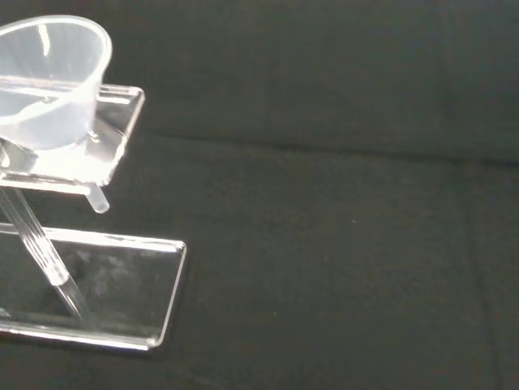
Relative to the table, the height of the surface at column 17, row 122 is 221 mm.
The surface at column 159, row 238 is 0 mm above the table.
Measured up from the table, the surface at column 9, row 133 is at 210 mm.
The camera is 378 mm above the table.
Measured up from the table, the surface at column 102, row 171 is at 186 mm.
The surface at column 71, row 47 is 216 mm above the table.
